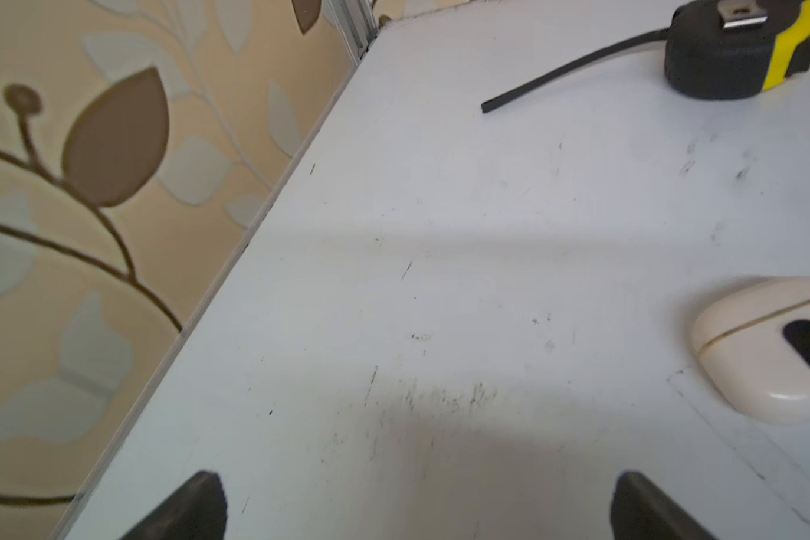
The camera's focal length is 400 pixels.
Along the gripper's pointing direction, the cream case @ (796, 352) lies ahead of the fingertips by 47 millimeters.
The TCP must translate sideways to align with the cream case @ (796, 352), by 131 millimeters to the right.
